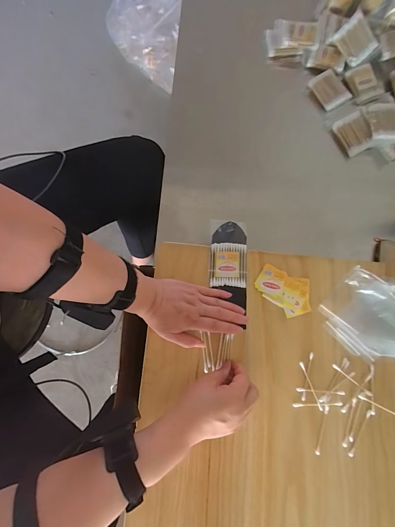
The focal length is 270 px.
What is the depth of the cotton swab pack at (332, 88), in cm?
55.4
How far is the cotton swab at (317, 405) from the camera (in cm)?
41.4
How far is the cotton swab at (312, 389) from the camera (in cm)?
41.9
